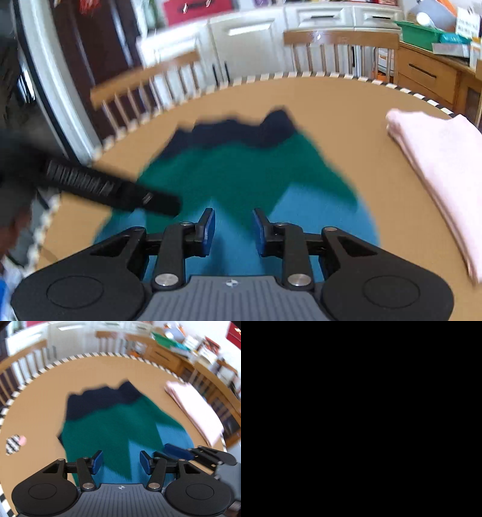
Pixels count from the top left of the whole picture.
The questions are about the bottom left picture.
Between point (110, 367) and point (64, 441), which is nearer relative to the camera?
point (64, 441)

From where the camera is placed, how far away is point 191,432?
319 mm

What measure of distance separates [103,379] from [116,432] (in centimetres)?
24.0

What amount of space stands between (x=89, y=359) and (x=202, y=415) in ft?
1.916

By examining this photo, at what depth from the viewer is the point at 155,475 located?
7.0cm

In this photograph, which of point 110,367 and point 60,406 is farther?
point 110,367

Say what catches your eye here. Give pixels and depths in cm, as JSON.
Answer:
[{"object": "round table", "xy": [37, 405], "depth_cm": 27.9}, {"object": "garment", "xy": [114, 426], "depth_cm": 26.6}]

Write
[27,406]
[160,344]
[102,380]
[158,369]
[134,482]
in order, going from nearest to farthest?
[134,482] → [27,406] → [102,380] → [158,369] → [160,344]

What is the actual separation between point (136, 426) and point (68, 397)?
0.209 m

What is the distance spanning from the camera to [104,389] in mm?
347

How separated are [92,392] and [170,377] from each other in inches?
16.82

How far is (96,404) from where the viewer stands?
29.8 cm

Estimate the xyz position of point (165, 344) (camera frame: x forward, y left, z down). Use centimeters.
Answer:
(76.8, -40.1, -74.1)

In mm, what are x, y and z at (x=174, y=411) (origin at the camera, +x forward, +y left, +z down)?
(360, -187, -53)

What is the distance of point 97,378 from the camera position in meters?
0.393

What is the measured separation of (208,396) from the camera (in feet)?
2.105

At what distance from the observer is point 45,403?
11.33 inches

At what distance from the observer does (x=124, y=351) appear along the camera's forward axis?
1.128m
